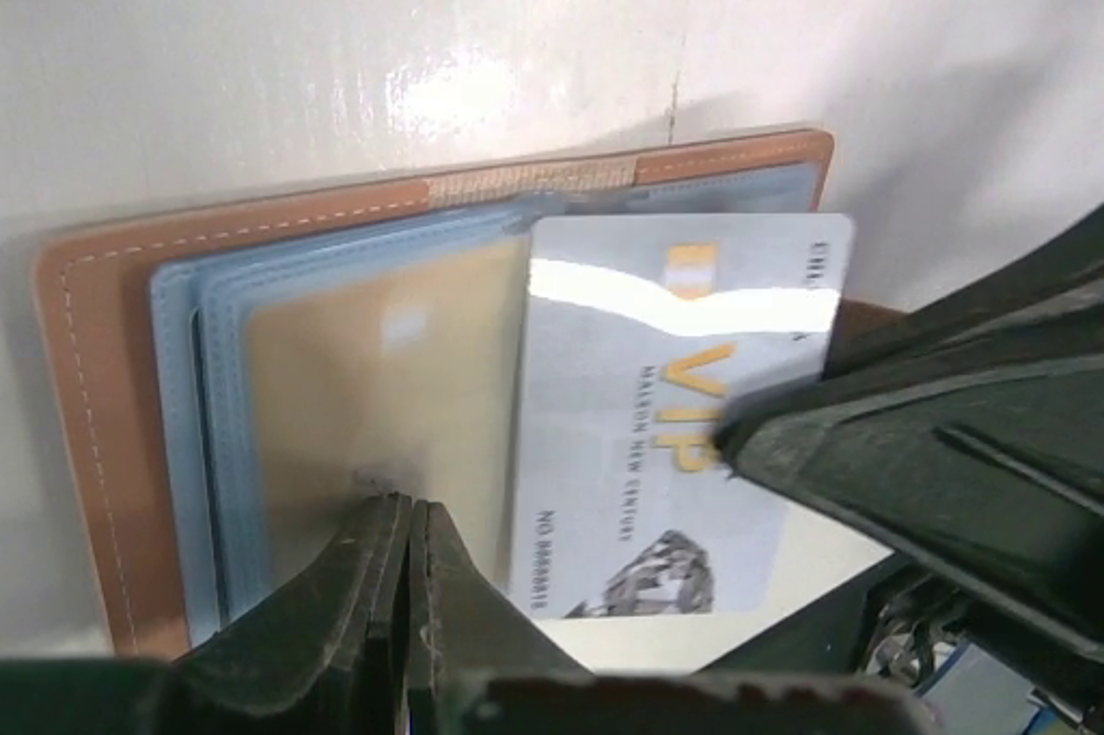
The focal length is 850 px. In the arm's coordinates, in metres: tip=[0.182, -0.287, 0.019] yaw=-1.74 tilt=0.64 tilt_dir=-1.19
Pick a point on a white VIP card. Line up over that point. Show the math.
White VIP card: at (665, 317)
Spot straight below the gripper: (378, 475)
Offset right in the picture ≈ 0.049 m
Offset up in the picture ≈ 0.028 m
Picture right, in the arm's axes = (cos(yaw), sin(yaw)) = (cos(-1.74), sin(-1.74)) = (-0.168, -0.986)
Picture up, in the arm's axes = (-sin(yaw), cos(yaw)) = (0.986, -0.168)
Move = offset right * picture right + offset up * picture up = 0.049 * (-0.168, -0.986) + 0.028 * (0.986, -0.168) = (0.019, -0.053) m
New position = tip + move = (0.182, -0.287) + (0.019, -0.053) = (0.201, -0.340) m
Length of the move = sqrt(0.019^2 + (-0.053)^2) = 0.056 m
Lined up to begin with (within 0.02 m)? 0.056 >= 0.02, so no
